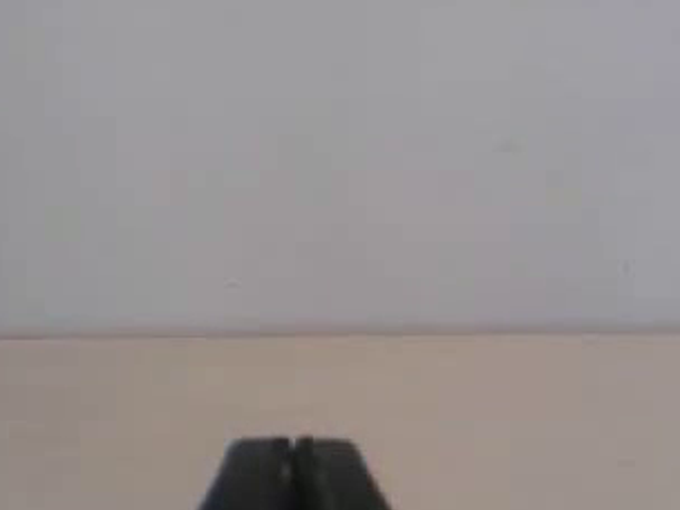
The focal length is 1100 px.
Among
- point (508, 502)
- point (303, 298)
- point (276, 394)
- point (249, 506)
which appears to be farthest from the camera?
point (303, 298)

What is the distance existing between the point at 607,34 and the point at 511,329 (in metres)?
0.20

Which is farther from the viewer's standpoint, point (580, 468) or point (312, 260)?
point (312, 260)

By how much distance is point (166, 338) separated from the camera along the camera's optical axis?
72.3cm

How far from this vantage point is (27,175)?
0.68 meters

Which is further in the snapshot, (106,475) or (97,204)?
(97,204)

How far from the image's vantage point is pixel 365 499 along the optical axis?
0.10 meters

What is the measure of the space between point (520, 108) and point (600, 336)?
16.7cm

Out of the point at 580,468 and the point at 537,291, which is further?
the point at 537,291

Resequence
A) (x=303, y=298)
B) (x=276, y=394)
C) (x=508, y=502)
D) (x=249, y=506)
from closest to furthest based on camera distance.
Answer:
(x=249, y=506) → (x=508, y=502) → (x=276, y=394) → (x=303, y=298)

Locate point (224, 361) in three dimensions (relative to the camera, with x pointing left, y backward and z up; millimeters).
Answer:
(73, -692, -67)

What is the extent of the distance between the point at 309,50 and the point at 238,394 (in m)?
0.21

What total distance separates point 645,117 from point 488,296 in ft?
0.49

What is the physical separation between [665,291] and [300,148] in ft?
0.85

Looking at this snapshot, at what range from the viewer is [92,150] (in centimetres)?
67.4

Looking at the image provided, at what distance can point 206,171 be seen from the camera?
682 mm

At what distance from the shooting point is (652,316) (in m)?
0.74

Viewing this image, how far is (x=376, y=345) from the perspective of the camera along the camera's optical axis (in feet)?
2.35

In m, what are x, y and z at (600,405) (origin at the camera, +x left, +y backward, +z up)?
(-0.150, -0.645, -0.087)

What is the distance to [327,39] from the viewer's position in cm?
65.0

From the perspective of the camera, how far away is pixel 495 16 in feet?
2.13

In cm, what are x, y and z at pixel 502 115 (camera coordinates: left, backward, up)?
(-9.9, -67.4, 8.5)

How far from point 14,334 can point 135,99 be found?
18.5 centimetres
